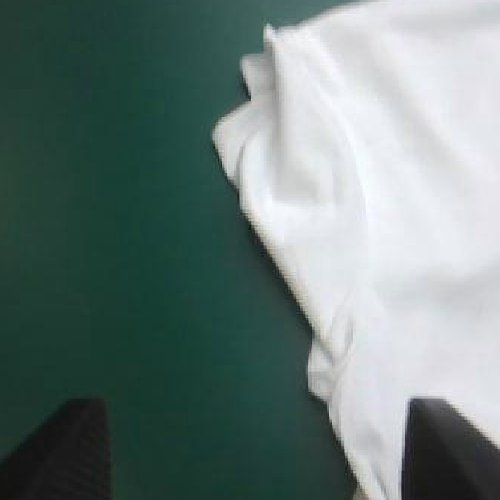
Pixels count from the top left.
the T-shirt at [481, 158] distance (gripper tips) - 34.4cm
